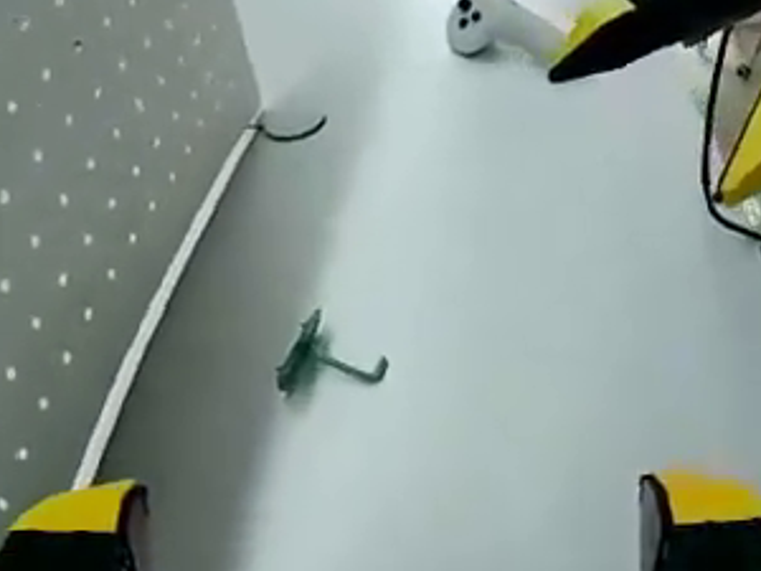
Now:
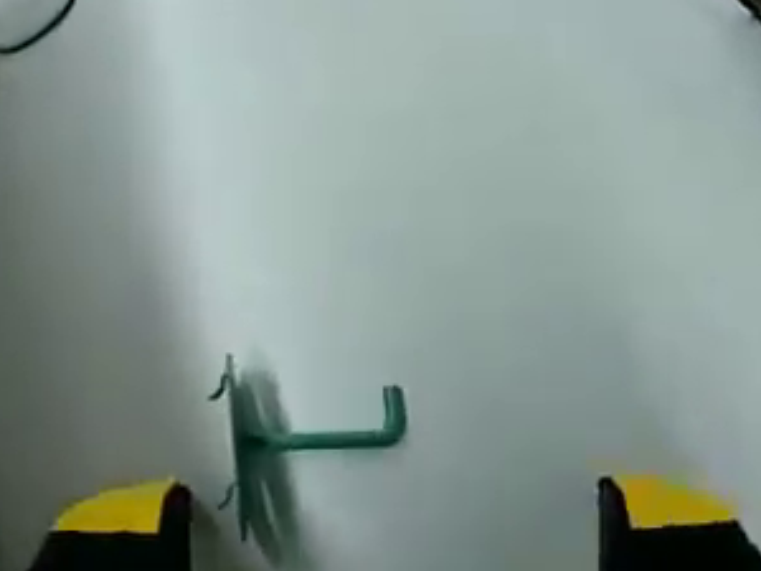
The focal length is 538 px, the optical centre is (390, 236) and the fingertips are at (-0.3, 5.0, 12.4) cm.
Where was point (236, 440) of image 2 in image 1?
[297, 345]
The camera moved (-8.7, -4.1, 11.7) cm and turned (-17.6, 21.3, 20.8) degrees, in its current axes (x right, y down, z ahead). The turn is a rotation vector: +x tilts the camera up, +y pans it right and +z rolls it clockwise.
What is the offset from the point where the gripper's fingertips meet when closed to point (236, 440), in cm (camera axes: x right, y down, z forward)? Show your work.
Same point in image 1: (297, 345)
Lens distortion: significant, but it mostly cancels in the depth
Without the rotation = (297, 345) rotated by (17.6, -21.3, -20.8) degrees = (96, 251)
Disparity in y = 251 − 440 = -189 px
Pixels from centre = 251 − 236 = 15 px
Depth = (focal length × move down − pixels from centre × move ahead) / disparity = (538 × (-4.1) − 15 × 11.7) / (-189) = (-2205.8 − 175.5) / (-189) = -2381.3 / (-189) = 12.6 cm
Right of the camera ≈ -3.9 cm
Down from the camera ≈ 5.2 cm
From the fingertips = (right, down, depth) − fingertips = (-3.9, 5.2, 12.6) − (-0.3, 5.0, 12.4) = (-3.6, 0.2, 0.2) cm
Between the fingers? maybe
